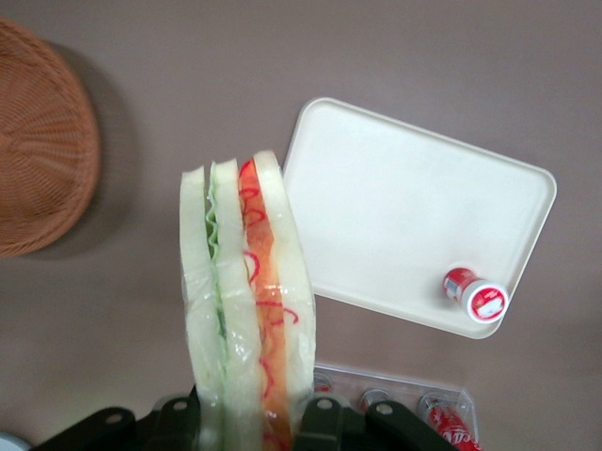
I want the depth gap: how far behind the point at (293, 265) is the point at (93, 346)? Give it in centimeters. 41.3
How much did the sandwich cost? Can't tell from the photo
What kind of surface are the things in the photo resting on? They are on a plain, smooth grey-brown surface.
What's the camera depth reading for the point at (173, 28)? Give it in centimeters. 47.3
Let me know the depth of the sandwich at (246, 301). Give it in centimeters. 12.8
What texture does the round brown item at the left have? A woven, wicker-like texture
